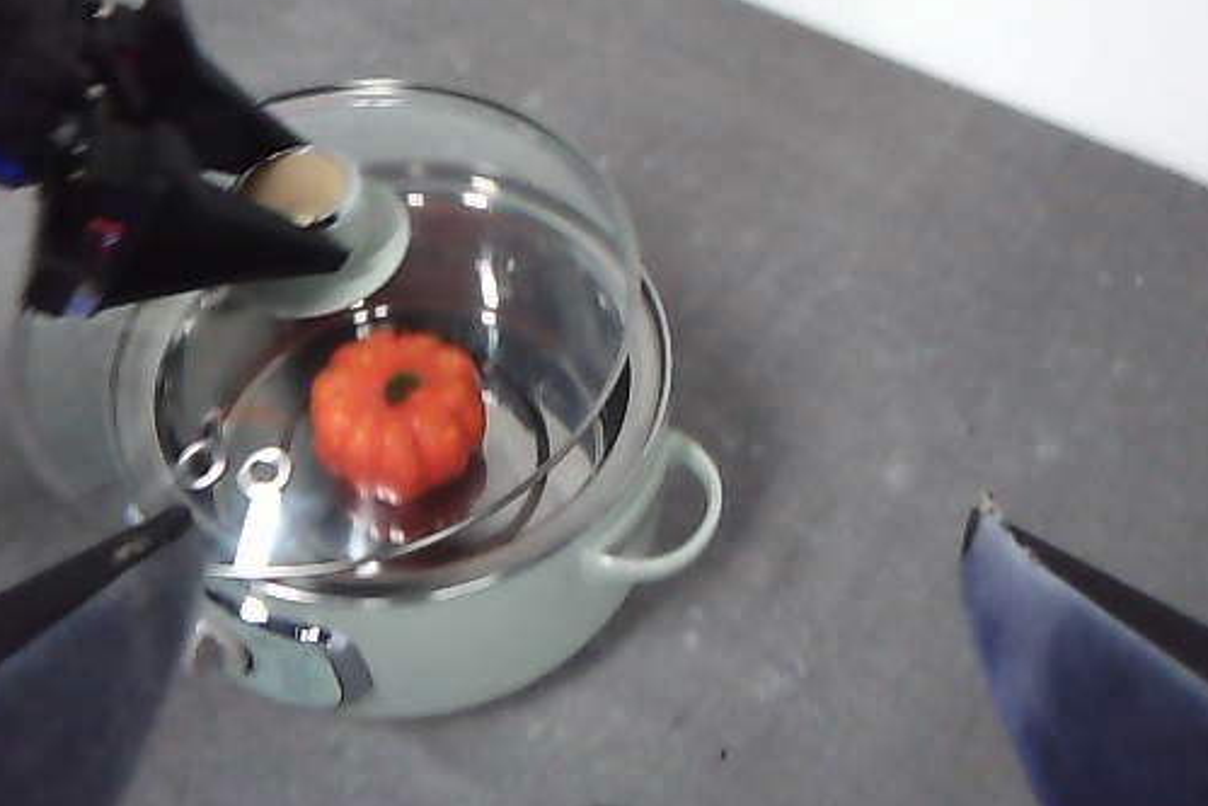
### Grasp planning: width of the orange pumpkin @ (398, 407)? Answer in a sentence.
A gripper closing on the orange pumpkin @ (398, 407) needs an opening of about 7.6 centimetres.

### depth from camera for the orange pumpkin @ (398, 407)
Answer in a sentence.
Along the camera's viewing axis, the orange pumpkin @ (398, 407) is 48.6 centimetres out.

